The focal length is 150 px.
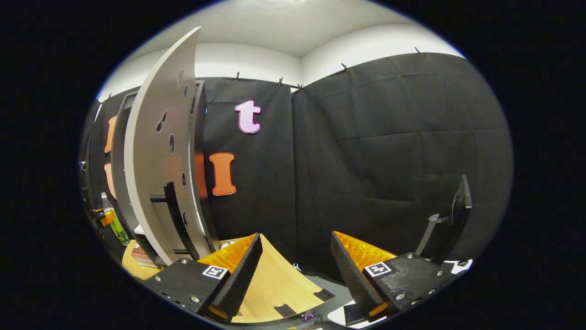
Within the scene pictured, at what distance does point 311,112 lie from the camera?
1074 mm

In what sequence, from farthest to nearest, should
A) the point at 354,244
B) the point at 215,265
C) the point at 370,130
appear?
the point at 370,130, the point at 354,244, the point at 215,265

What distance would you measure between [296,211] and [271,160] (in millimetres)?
567

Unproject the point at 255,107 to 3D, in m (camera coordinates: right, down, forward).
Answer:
(-0.317, -0.558, 1.041)

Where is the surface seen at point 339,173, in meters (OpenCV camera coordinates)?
(0.283, 0.033, 0.878)

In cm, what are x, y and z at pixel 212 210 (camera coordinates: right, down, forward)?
(-58.8, 33.8, 88.3)

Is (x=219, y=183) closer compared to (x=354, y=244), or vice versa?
(x=354, y=244)

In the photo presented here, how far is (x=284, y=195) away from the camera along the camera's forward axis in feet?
3.933

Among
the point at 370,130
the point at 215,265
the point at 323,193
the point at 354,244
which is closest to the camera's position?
the point at 215,265

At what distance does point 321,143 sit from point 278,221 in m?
0.811

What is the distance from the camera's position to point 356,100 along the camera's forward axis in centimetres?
72.2

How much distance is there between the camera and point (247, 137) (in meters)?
1.029

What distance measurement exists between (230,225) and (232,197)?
0.841ft

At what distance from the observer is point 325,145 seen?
981 mm

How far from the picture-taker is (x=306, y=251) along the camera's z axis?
1169 mm

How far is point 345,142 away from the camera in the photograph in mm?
828

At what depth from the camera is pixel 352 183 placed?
31.28 inches

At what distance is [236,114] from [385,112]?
0.981 metres

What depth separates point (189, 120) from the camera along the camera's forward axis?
1.213 feet

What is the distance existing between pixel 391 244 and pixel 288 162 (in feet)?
3.348

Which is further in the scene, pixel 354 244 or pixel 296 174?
pixel 296 174

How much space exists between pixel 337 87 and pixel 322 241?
1.314 m

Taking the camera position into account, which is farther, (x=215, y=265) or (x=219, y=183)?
(x=219, y=183)
